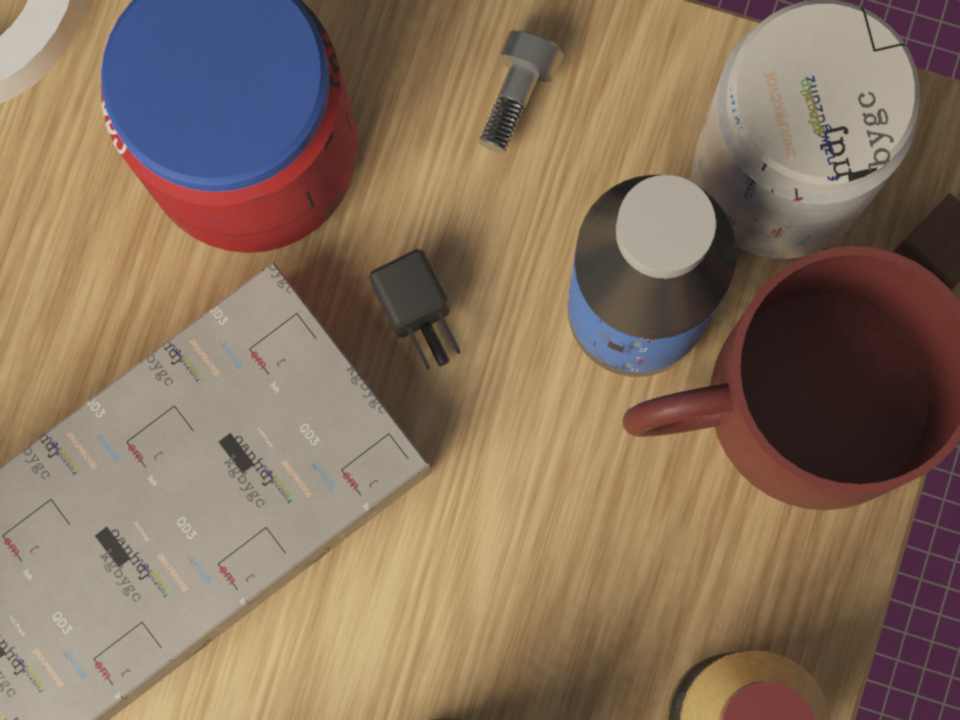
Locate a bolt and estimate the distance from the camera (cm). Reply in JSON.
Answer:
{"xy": [518, 83], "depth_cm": 86.1}

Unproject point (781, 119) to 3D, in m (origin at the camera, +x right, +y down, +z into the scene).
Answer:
(0.098, -0.078, 0.744)

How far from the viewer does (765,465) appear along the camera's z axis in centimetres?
79.5

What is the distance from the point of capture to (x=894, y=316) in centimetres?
85.4

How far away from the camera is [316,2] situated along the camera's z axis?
0.884m

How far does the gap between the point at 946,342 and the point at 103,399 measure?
0.994 ft

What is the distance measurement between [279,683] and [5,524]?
11.8 cm

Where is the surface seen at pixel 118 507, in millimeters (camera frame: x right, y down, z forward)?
(-130, 53, 821)

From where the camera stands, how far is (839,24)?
0.748 meters

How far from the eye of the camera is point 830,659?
84.8 cm

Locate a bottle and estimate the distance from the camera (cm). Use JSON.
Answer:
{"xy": [648, 274], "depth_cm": 70.9}

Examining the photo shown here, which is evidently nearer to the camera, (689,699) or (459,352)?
(689,699)

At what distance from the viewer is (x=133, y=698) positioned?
83.9cm

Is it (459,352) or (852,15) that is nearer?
(852,15)

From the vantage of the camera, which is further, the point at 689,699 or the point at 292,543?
the point at 292,543

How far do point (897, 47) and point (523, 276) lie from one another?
0.186 metres

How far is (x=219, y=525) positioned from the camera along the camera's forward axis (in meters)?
0.819

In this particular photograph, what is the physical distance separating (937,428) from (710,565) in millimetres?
99

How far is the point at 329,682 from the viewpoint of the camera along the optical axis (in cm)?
85.0
